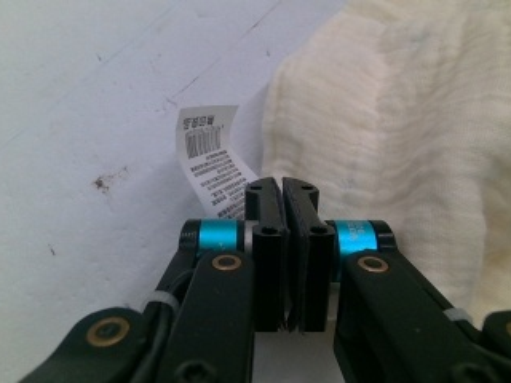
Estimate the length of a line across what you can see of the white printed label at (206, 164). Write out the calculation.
Actual size ≈ 1.8 cm
Opposite edges: (183, 172), (237, 156)
Size in pixels = √((237 − 183)² + (172 − 156)²) = 56 px
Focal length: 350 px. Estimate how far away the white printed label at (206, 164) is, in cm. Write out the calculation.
Distance from the camera = focal length × actual size ÷ size in pixels = 350 × 1.8 ÷ 56 = 11.2 cm
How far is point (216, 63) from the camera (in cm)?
14.5
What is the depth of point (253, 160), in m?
0.113
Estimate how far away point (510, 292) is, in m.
0.102
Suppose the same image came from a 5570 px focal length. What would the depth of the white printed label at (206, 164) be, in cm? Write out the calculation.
Distance from the camera = focal length × actual size ÷ size in pixels = 5570 × 1.8 ÷ 56 = 179.0 cm
